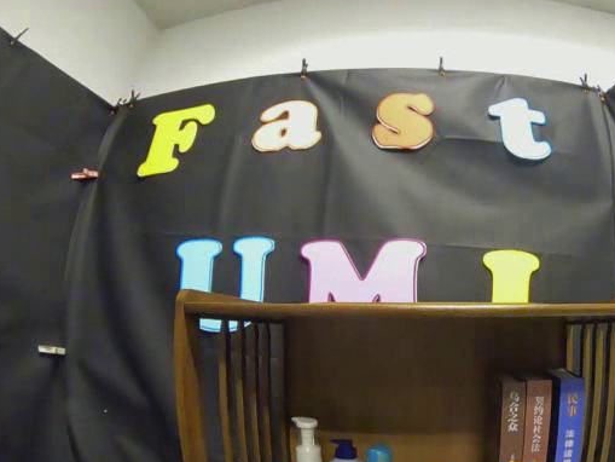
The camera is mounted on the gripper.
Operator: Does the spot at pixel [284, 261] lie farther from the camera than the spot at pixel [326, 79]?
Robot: no
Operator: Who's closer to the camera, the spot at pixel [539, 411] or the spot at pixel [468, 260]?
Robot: spot at pixel [539, 411]
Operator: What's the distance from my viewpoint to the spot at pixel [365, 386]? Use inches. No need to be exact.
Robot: 27
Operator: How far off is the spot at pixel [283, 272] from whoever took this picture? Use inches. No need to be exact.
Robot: 45
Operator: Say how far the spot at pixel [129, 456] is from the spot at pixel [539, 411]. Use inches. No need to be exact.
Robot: 53
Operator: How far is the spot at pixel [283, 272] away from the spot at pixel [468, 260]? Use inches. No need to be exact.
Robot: 21
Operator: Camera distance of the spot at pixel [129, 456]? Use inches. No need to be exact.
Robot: 43
